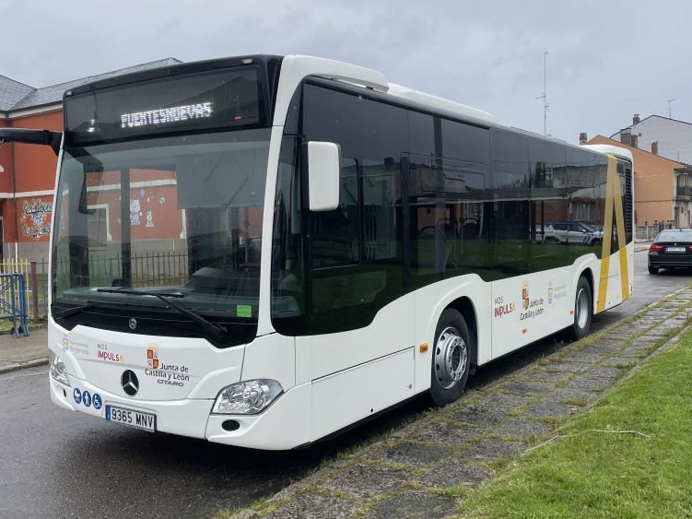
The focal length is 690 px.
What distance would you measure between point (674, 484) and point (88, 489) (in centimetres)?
388

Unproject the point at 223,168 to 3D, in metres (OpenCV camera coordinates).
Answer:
(-0.84, -0.63, 4.74)

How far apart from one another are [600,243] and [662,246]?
533 inches

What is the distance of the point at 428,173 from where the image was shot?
631 centimetres

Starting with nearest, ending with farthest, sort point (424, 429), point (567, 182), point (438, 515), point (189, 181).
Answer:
point (438, 515) < point (189, 181) < point (424, 429) < point (567, 182)

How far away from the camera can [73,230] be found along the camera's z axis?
540 cm

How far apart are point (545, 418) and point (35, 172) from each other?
86.3 feet

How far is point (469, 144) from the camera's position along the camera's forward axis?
7180mm

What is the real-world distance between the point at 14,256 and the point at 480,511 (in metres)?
28.6

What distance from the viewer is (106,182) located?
526cm

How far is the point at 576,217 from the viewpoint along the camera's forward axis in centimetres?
990

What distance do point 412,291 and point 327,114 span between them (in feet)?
5.80

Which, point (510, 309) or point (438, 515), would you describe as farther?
point (510, 309)

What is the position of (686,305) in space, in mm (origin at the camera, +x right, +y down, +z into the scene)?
(6827, 925, 13840)

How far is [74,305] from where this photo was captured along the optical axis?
5.32 metres

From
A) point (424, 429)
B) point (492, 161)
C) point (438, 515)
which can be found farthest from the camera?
point (492, 161)

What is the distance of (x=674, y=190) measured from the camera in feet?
220

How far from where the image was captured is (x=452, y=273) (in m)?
6.65

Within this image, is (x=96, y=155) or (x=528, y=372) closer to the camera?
(x=96, y=155)

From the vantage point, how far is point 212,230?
15.4 ft

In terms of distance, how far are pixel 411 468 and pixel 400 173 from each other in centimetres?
241

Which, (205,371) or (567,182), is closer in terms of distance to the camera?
(205,371)

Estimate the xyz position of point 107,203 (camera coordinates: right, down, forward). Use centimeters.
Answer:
(-183, -43, 529)
